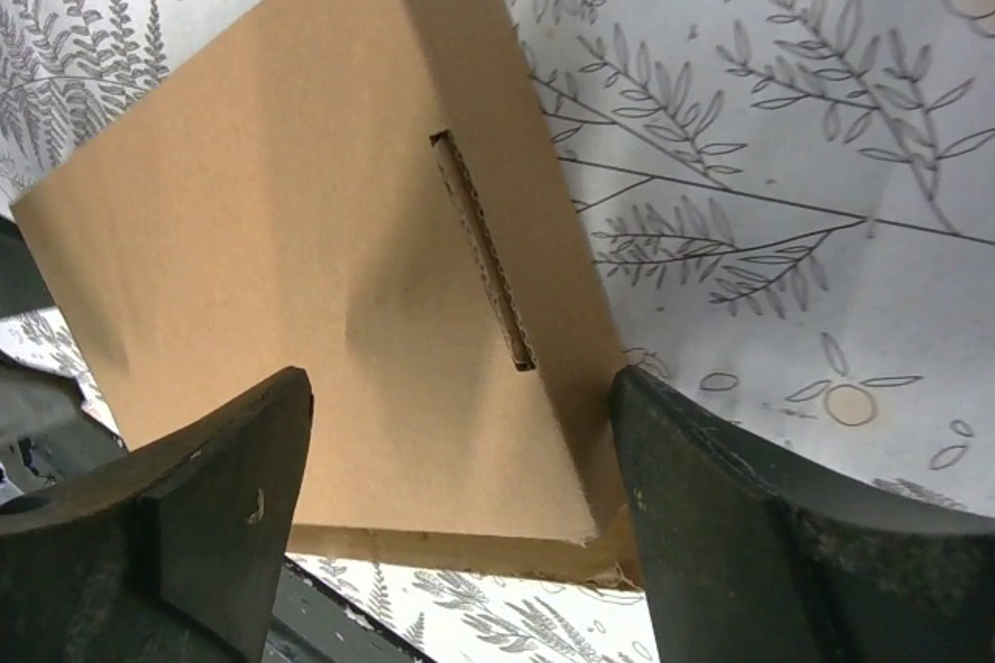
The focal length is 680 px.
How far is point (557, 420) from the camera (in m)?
0.136
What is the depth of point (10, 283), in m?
0.266
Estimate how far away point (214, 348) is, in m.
0.199
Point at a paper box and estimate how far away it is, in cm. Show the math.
Pixel: (312, 217)
Opposite edges: (230, 28), (426, 565)
Size in pixels = √((426 - 230)² + (565 - 28)²) = 572 px
Real size ≈ 14.2 cm
Depth = focal length × real size / size in pixels = 680 × 14.2 / 572 = 16.9 cm
